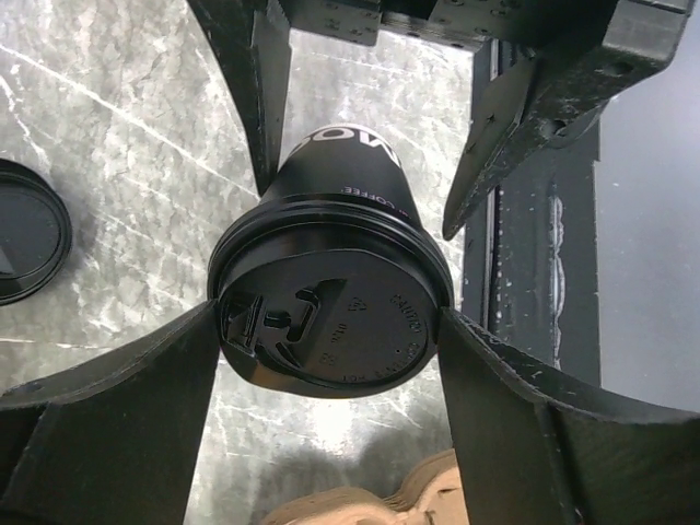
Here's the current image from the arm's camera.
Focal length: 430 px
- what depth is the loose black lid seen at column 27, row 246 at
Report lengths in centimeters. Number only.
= 28.0
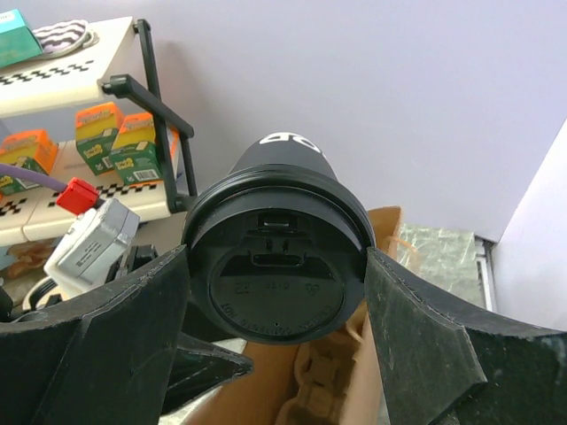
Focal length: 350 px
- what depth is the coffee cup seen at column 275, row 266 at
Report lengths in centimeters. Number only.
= 14.5
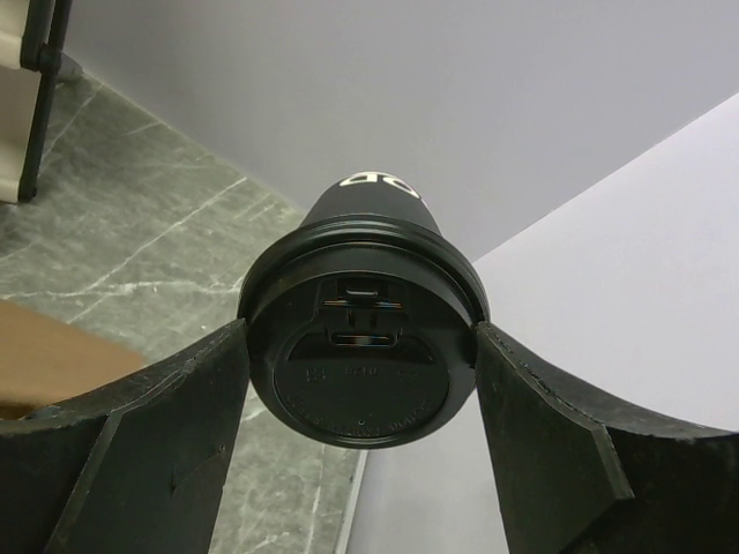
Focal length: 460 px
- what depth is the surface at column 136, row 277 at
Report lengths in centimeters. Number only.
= 57.2
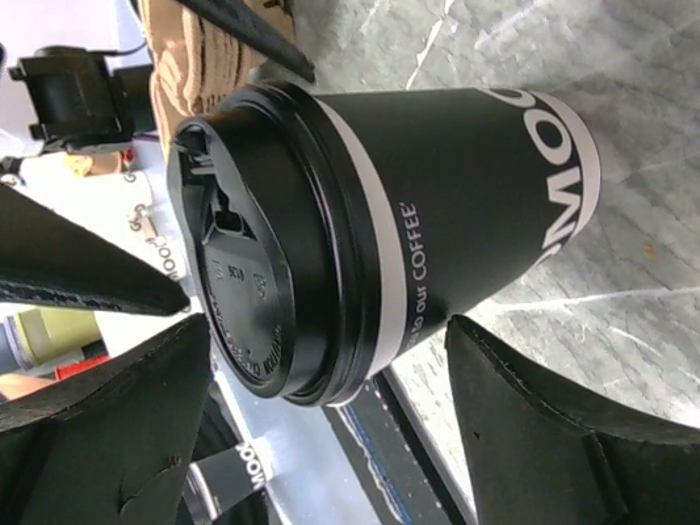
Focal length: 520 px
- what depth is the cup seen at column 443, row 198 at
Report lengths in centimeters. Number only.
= 12.6
